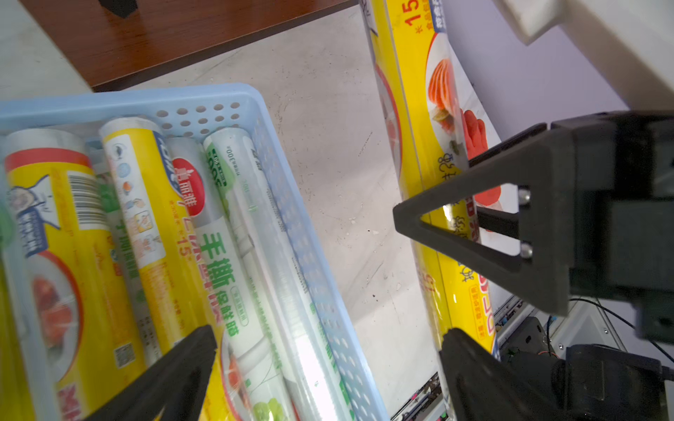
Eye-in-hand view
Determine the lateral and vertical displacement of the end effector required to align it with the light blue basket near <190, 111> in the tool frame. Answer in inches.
Left by 4.9 inches, then up by 2.5 inches
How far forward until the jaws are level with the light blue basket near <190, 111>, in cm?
15.9 centimeters
